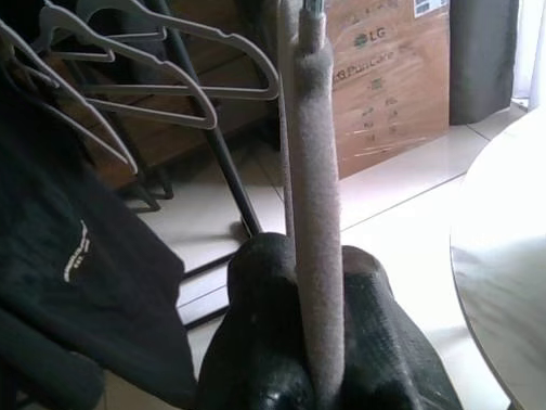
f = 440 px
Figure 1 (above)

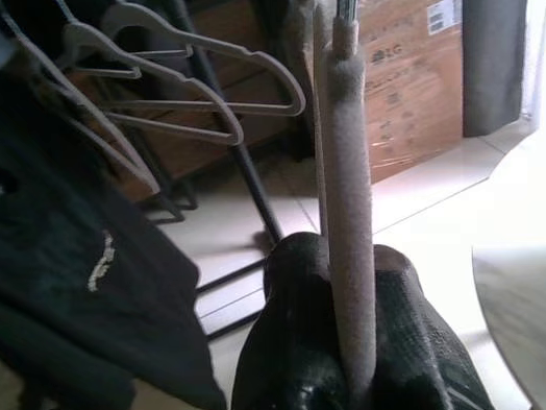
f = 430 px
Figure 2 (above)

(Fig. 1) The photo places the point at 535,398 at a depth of 280 mm.
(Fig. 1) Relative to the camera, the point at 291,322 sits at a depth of 64 mm.
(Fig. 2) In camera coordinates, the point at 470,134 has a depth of 1104 mm.
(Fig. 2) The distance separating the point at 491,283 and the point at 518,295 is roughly 23 mm.
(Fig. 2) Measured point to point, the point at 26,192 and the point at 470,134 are 1038 mm apart.
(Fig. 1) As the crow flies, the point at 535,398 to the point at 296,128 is 309 mm.
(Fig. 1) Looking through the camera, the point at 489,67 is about 1058 mm away.
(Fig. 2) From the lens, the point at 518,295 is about 326 mm away.
